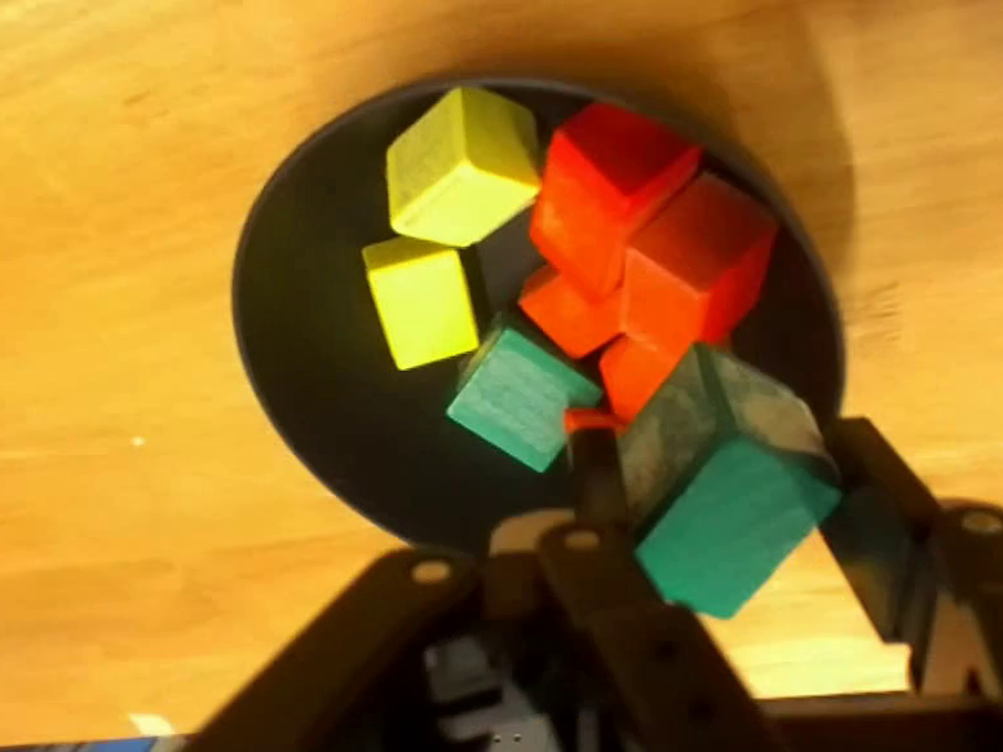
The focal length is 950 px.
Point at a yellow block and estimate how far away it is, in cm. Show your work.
Pixel: (464, 166)
Endpoints: (455, 88), (469, 244)
Size in the image = √((469 - 455)² + (244 - 88)²) = 157 px
True size ≈ 4.3 cm
Depth = focal length · true size / size in the image = 950 · 4.3 / 157 = 26.0 cm
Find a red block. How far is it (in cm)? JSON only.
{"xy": [699, 256], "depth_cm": 25.3}
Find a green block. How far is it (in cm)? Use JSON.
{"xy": [527, 385], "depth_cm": 29.9}
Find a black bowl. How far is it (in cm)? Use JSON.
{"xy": [354, 411], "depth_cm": 30.0}
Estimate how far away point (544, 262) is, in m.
0.299
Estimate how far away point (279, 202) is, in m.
0.244
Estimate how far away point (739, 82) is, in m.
0.257
